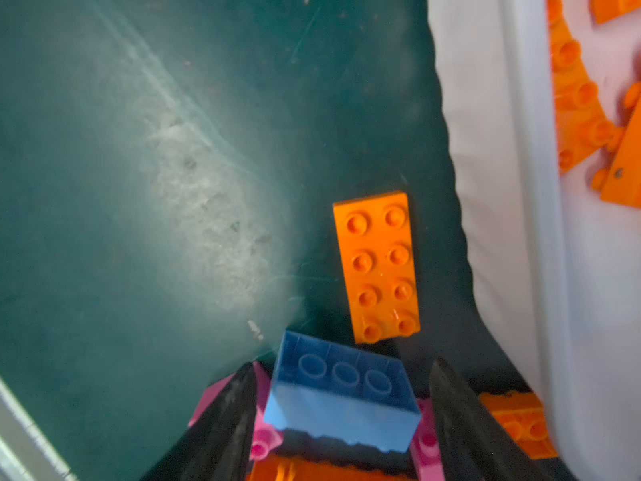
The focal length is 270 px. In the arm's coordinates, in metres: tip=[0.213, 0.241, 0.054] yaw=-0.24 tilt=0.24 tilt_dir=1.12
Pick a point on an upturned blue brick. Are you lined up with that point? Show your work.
Upturned blue brick: pixel (342, 399)
Going straight down, the gripper lands at: (330, 310)
Error right in the image ≈ 0.004 m
Error up in the image ≈ -0.023 m
Image right, in the arm's axes = (cos(yaw), sin(yaw)) = (cos(-0.24), sin(-0.24)) = (0.971, -0.238)
Image up, in the arm's axes = (-sin(yaw), cos(yaw)) = (0.238, 0.971)
Move = error right × image right + error up × image up = 0.004 × (0.971, -0.238) + (-0.023) × (0.238, 0.971) = (-0.002, -0.023) m
Target = tip + move = (0.213, 0.241) + (-0.002, -0.023) = (0.211, 0.218) m
Length of the move = √((-0.002)² + (-0.023)²) = 0.023 m
Lined up (within 0.02 m)? 0.023 ≥ 0.02, so no
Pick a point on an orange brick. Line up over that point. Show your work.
Orange brick: pixel (375, 266)
Going straight down, the gripper lands at: (330, 310)
Error right in the image ≈ 0.019 m
Error up in the image ≈ 0.026 m
Image right, in the arm's axes = (cos(yaw), sin(yaw)) = (cos(-0.24), sin(-0.24)) = (0.971, -0.238)
Image up, in the arm's axes = (-sin(yaw), cos(yaw)) = (0.238, 0.971)
Move = error right × image right + error up × image up = 0.019 × (0.971, -0.238) + 0.026 × (0.238, 0.971) = (0.025, 0.021) m
Target = tip + move = (0.213, 0.241) + (0.025, 0.021) = (0.238, 0.262) m
Length of the move = √(0.025² + 0.021²) = 0.033 m
Lined up to begin with (within 0.02 m)? 0.033 ≥ 0.02, so no
